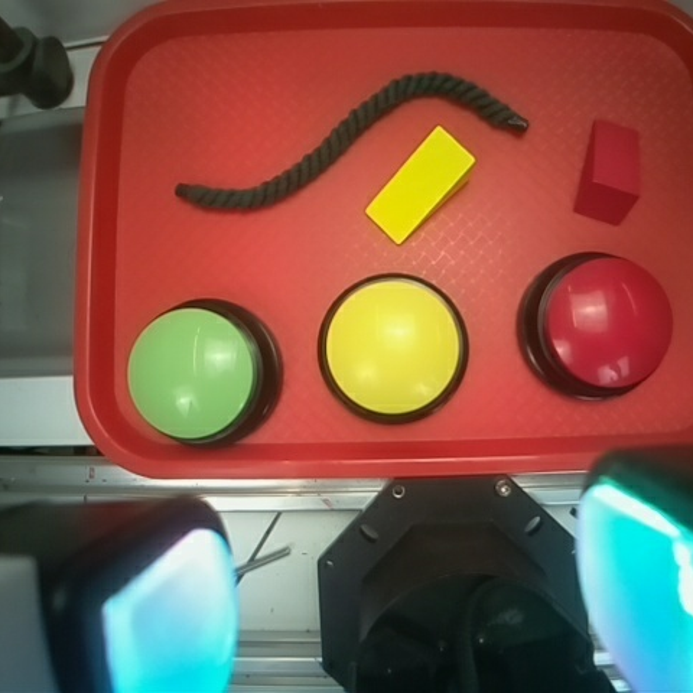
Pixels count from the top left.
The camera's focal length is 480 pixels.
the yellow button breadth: 7.7 cm
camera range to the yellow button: 25.2 cm
